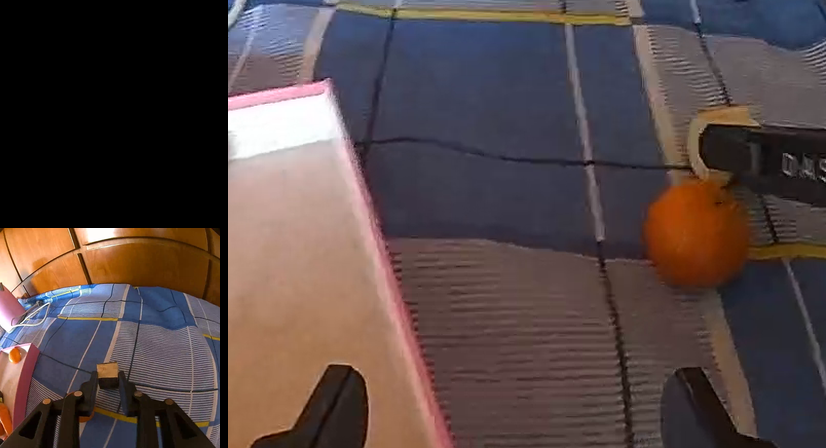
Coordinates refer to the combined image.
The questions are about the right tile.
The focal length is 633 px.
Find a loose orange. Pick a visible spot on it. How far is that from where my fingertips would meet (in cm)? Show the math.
Where the fingertips would meet: at (509, 374), depth ≈ 13.1 cm
Loose orange: at (695, 236), depth ≈ 21.9 cm
Forward = object depth - fingertip depth = 21.9 - 13.1 = 8.8 cm
Right of the fingertips ≈ 6.6 cm
Down from the fingertips ≈ -2.5 cm
Total distance = √(forward² + right² + down²) = √(8.8² + 6.6² + (-2.5)²) = 11.3 cm
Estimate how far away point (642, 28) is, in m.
0.343
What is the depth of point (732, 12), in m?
0.362
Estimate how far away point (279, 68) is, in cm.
29.8
